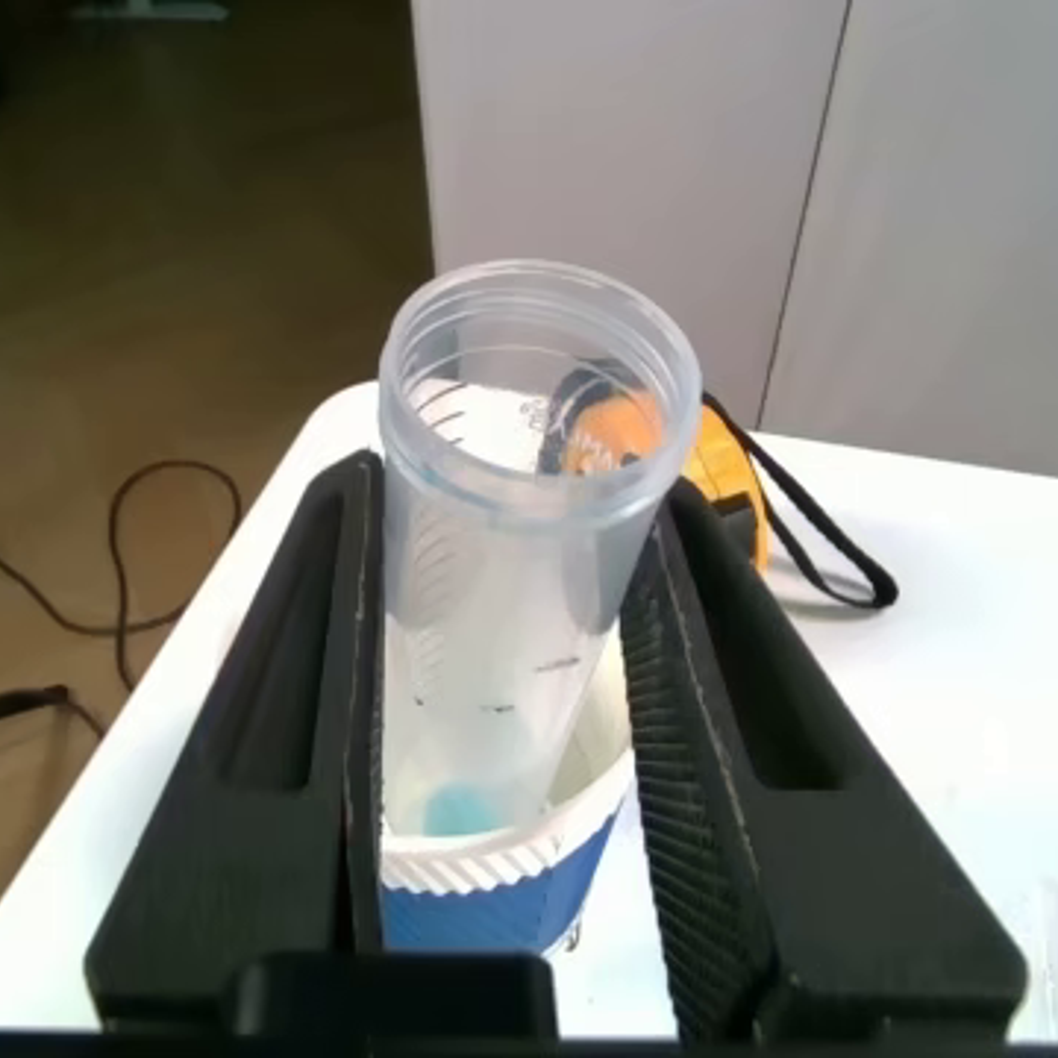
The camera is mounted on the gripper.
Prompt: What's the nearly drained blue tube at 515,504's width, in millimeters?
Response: 29 mm or so.

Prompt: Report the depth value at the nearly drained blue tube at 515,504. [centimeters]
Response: It's about 9.5 cm away.

